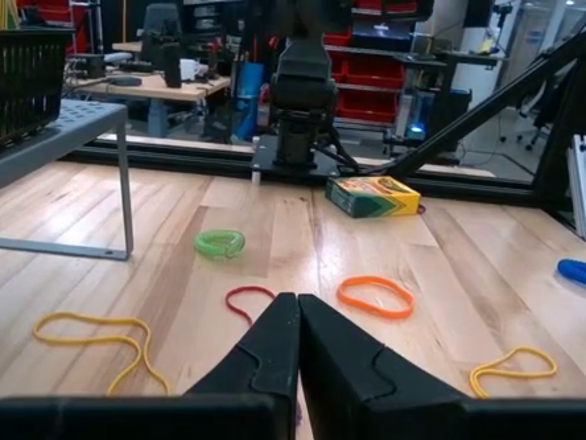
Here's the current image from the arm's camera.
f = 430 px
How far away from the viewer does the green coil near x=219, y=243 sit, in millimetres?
425 mm from the camera.

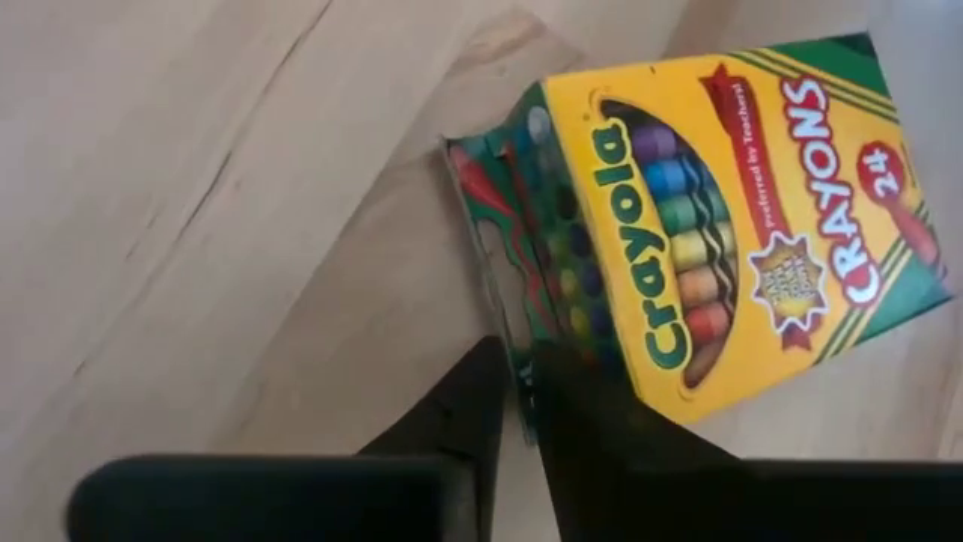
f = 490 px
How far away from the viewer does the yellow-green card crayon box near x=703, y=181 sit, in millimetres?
91 mm from the camera.

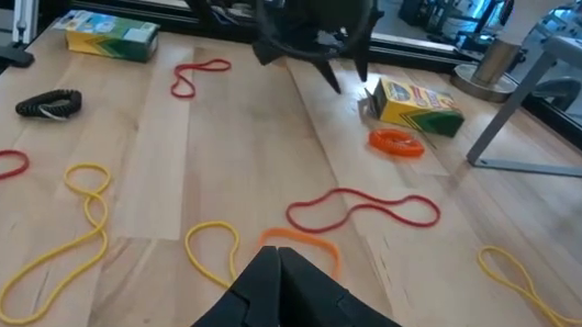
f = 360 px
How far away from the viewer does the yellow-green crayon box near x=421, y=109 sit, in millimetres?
423 mm from the camera.

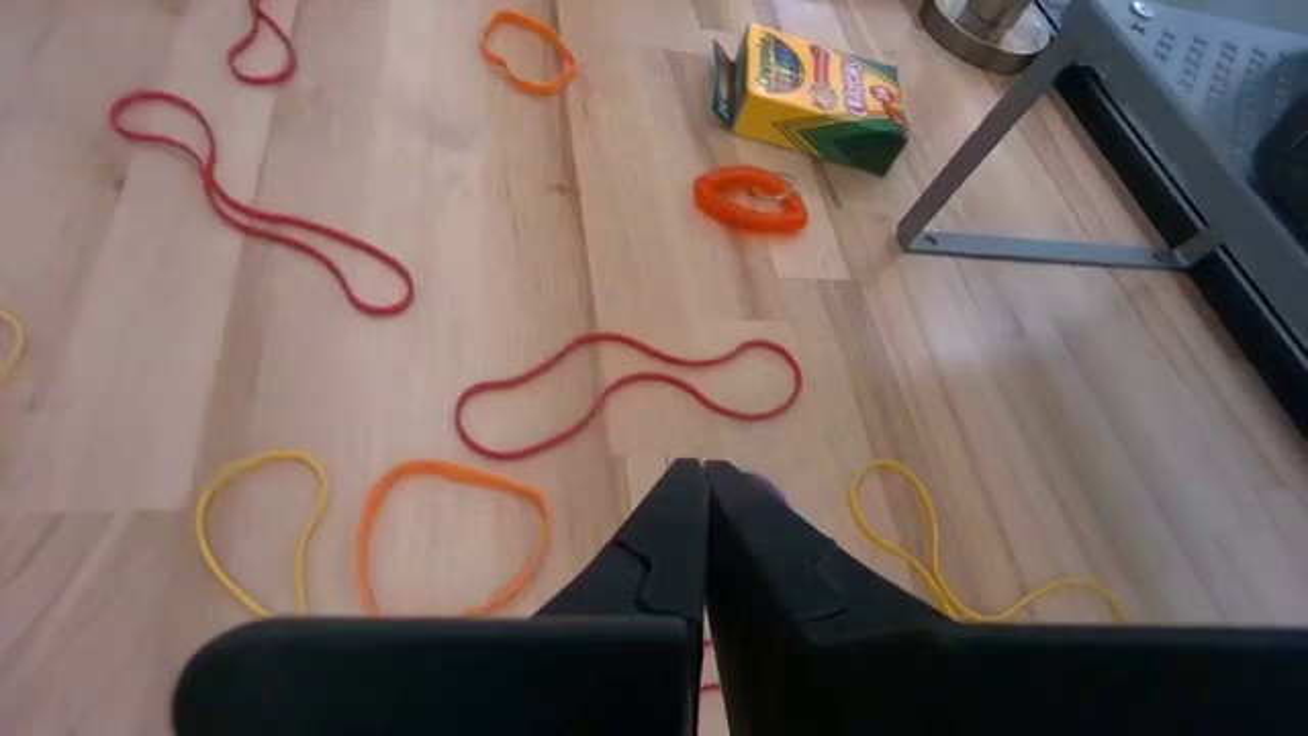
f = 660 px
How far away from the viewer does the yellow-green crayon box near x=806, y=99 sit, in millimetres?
363 mm from the camera.

